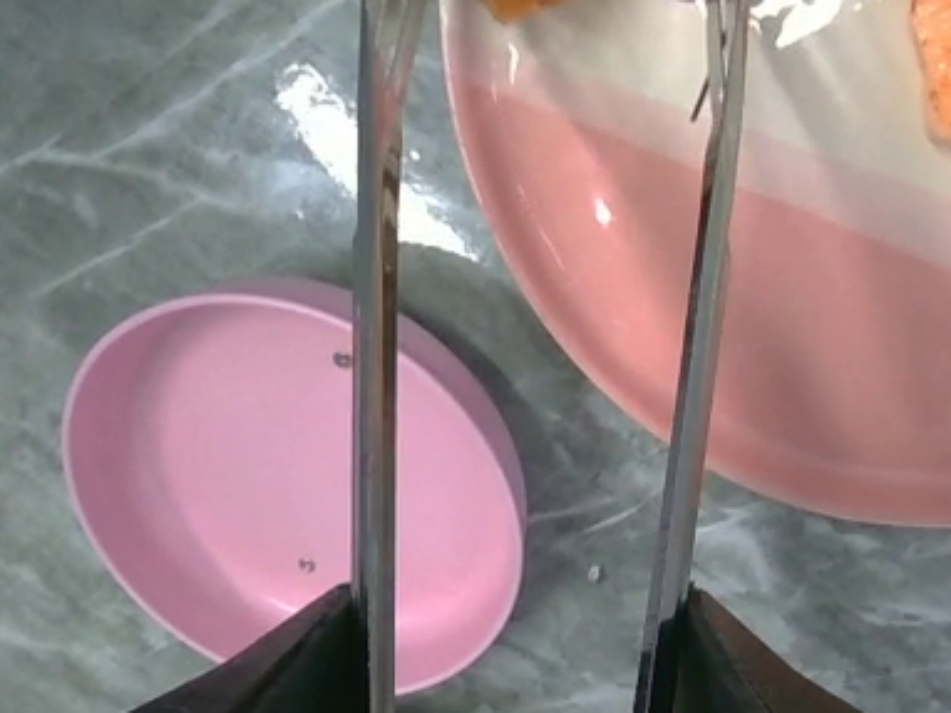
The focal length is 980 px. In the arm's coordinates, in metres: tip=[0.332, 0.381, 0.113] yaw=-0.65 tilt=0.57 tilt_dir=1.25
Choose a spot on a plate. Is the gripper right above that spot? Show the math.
Plate: at (900, 386)
Going straight down, the gripper lands at: (614, 434)
Error right in the picture ≈ 0.064 m
Error up in the picture ≈ 0.017 m
Picture right, in the arm's axes = (cos(yaw), sin(yaw)) = (cos(-0.65), sin(-0.65)) = (0.796, -0.605)
Picture up, in the arm's axes = (-sin(yaw), cos(yaw)) = (0.605, 0.796)
Move = error right × picture right + error up × picture up = 0.064 × (0.796, -0.605) + 0.017 × (0.605, 0.796) = (0.061, -0.025) m
New position = tip + move = (0.332, 0.381) + (0.061, -0.025) = (0.393, 0.356) m
Length of the move = √(0.061² + (-0.025)²) = 0.066 m
Lined up (within 0.02 m)? 0.066 ≥ 0.02, so no
